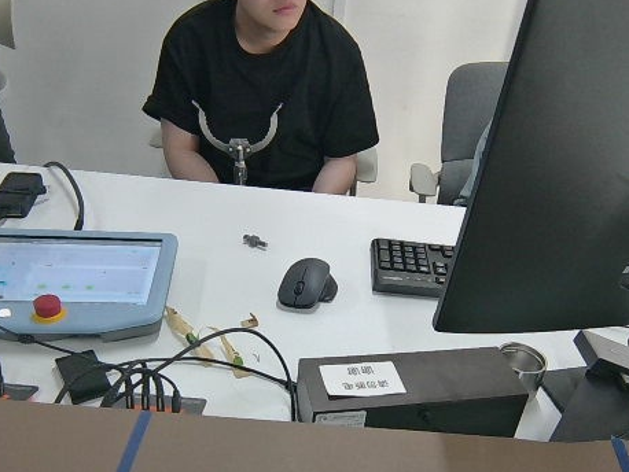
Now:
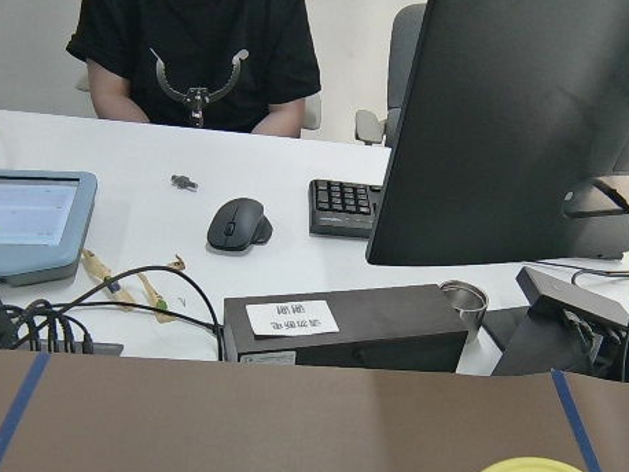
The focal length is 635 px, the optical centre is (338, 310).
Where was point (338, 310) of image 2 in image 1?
[404, 372]
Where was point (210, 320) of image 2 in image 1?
[284, 376]
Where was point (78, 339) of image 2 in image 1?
[168, 394]
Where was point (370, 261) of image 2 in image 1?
[436, 328]
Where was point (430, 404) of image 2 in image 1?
[496, 468]
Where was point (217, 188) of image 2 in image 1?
[285, 247]
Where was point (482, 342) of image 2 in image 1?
[541, 402]
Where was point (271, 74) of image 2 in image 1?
[331, 132]
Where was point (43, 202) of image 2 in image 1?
[130, 262]
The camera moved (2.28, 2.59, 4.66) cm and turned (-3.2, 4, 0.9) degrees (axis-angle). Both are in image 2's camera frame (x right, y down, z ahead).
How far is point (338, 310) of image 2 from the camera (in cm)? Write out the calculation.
Match in image 1: (404, 372)
Lens distortion: small
Without the rotation = (404, 372) rotated by (3.2, -4, -0.9) degrees = (360, 335)
Parallax in y = 335 - 310 = 25 px
Pixels from centre = 335 - 310 = 25 px
Depth = (focal length · move down - pixels from centre · move ahead) / parallax = (635 · 2.59 - 25 · 4.66) / 25 = (1644.65 - 116.5) / 25 = 1528.15 / 25 = 61.1 cm
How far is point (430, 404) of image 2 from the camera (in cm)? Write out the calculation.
Match in image 1: (496, 468)
Lens distortion: small
Without the rotation = (496, 468) rotated by (3.2, -4, -0.9) degrees = (450, 427)
Parallax in y = 427 - 404 = 23 px
Pixels from centre = 427 - 310 = 117 px
Depth = (focal length · move down - pixels from centre · move ahead) / parallax = (635 · 2.59 - 117 · 4.66) / 23 = (1644.65 - 545.22) / 23 = 1099.43 / 23 = 47.8 cm
